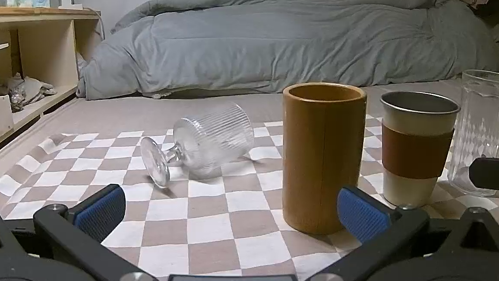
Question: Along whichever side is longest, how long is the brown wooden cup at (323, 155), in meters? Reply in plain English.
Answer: A ruler laid along the brown wooden cup at (323, 155) would read about 0.137 m.

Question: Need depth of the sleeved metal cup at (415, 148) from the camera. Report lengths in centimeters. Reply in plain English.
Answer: From where the picture was taken, the sleeved metal cup at (415, 148) is about 25.4 cm away.

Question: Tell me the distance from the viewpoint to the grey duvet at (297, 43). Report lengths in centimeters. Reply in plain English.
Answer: The grey duvet at (297, 43) sits 113.8 cm from the camera.

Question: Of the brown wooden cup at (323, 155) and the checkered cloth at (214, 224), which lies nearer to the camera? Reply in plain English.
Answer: Comparing how far the brown wooden cup at (323, 155) and the checkered cloth at (214, 224) are from the camera, the nearer is the brown wooden cup.

